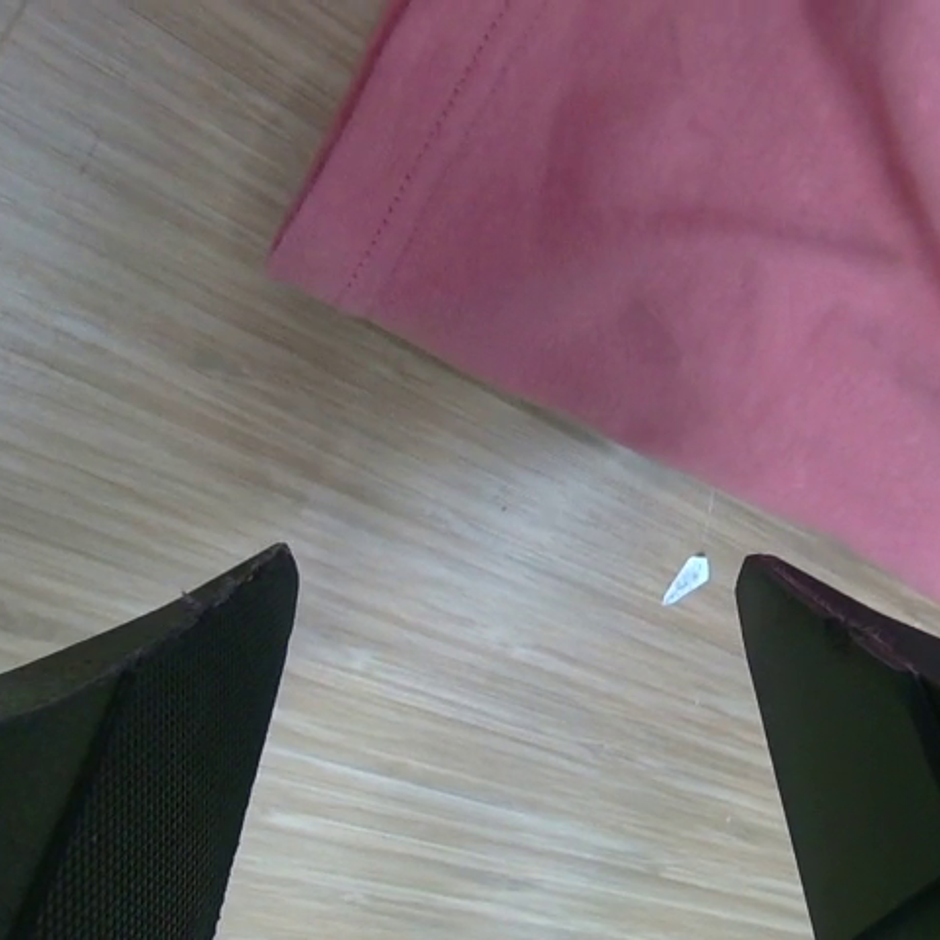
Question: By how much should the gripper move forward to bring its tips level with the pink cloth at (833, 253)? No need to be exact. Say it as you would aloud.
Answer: seven centimetres

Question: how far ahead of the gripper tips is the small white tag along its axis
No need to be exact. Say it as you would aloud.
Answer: three centimetres

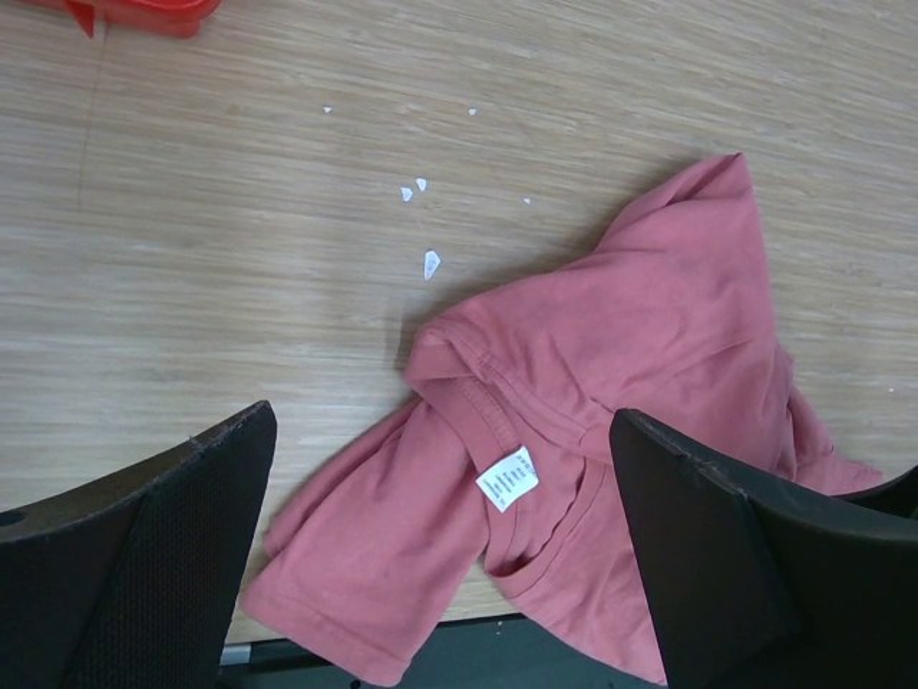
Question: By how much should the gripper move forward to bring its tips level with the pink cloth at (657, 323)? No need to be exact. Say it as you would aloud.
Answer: thirteen centimetres

